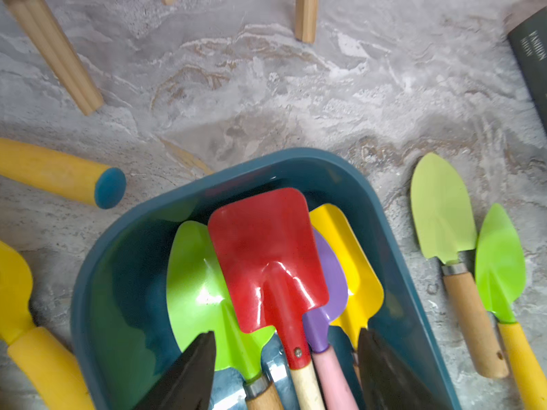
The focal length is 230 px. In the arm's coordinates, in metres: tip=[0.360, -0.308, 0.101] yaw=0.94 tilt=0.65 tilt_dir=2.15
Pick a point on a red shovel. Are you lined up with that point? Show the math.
Red shovel: at (266, 259)
Going straight down, the gripper lands at: (262, 300)
Gap right in the picture: about 0.001 m
Gap up in the picture: about 0.027 m
Picture right, in the arm's axes = (cos(yaw), sin(yaw)) = (cos(0.94), sin(0.94)) = (0.590, 0.808)
Picture up, in the arm's axes = (-sin(yaw), cos(yaw)) = (-0.808, 0.590)
Move = gap right * picture right + gap up * picture up = 0.001 * (0.590, 0.808) + 0.027 * (-0.808, 0.590) = (-0.021, 0.017) m
New position = tip + move = (0.360, -0.308) + (-0.021, 0.017) = (0.339, -0.291) m
Length of the move = sqrt((-0.021)^2 + 0.017^2) = 0.027 m
Lined up (within 0.02 m)? 0.027 >= 0.02, so no
